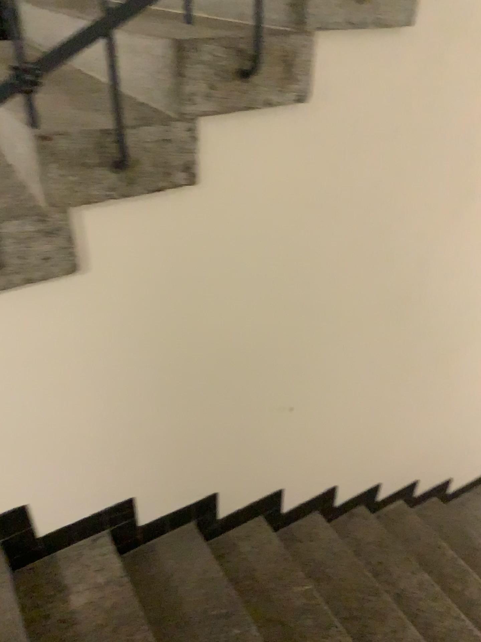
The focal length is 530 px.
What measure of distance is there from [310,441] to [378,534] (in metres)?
0.74

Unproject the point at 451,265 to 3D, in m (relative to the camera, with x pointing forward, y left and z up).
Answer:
(1.99, -0.79, 0.18)

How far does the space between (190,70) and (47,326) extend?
0.66 m

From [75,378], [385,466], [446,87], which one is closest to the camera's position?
[75,378]

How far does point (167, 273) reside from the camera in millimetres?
1344

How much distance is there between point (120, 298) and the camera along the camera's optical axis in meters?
1.31

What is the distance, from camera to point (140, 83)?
118 cm

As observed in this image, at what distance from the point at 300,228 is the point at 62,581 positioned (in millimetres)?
1233

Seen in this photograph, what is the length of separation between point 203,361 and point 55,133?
0.76 metres

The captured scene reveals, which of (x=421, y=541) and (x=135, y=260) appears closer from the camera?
(x=135, y=260)

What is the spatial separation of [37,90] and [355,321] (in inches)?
47.3

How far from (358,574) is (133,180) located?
1.84m

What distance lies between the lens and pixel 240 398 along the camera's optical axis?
1.74 m

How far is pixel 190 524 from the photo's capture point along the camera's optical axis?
1.92 meters

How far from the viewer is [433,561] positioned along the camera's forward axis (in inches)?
98.2

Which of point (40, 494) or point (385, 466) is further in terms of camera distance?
point (385, 466)

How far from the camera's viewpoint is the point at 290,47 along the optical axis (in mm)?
1194

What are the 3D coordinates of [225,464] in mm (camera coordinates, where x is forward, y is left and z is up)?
(1880, 50, -530)

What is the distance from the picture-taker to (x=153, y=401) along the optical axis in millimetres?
1546

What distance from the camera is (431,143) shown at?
157 centimetres

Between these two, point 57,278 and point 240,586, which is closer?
point 57,278

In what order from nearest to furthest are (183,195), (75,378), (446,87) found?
1. (183,195)
2. (75,378)
3. (446,87)

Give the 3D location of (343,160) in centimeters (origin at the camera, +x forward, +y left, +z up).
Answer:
(146, -28, 42)
